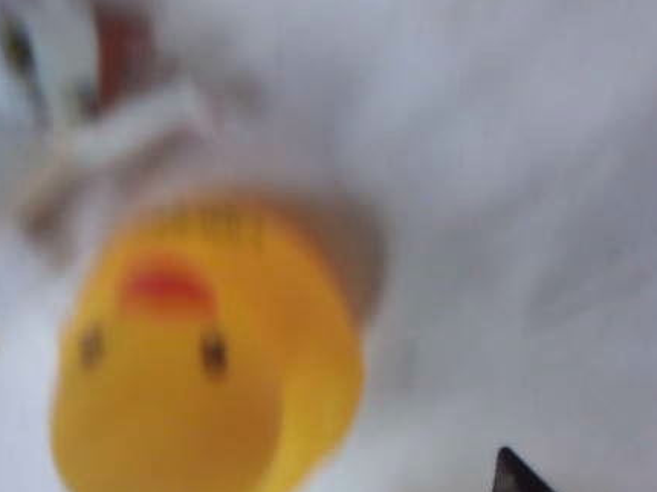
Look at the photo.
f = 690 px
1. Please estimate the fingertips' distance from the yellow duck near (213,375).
approximately 0.022 m
